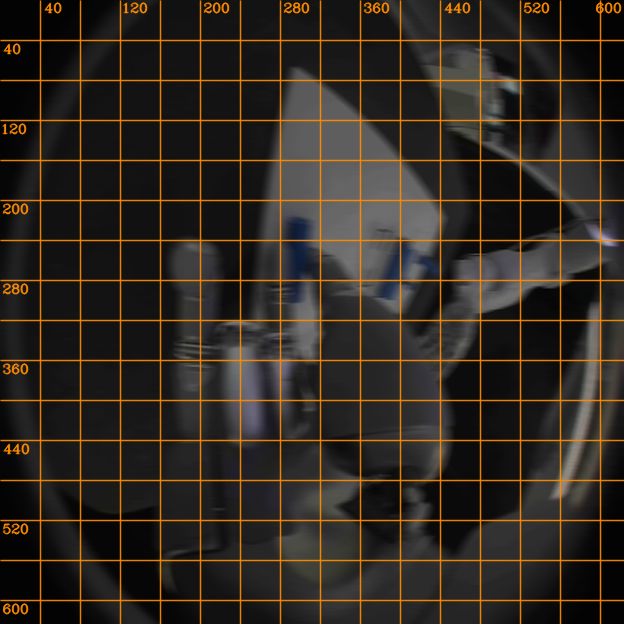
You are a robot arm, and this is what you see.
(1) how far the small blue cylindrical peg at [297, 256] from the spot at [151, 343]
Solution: Estimated: 11.4 centimeters.
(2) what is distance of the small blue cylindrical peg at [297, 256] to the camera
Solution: The small blue cylindrical peg at [297, 256] sits about 11.5 centimeters away.
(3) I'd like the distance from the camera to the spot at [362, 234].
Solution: Approximately 16.5 centimeters.
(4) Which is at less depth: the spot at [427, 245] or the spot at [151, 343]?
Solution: The closer one is the spot at [151, 343].
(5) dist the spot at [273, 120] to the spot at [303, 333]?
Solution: It's about 15.2 centimeters.
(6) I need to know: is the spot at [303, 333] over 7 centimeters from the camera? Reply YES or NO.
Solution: YES.
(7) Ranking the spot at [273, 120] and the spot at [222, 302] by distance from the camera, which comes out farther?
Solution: The spot at [222, 302], by depth.
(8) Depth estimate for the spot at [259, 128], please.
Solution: It's 7.3 centimeters away.
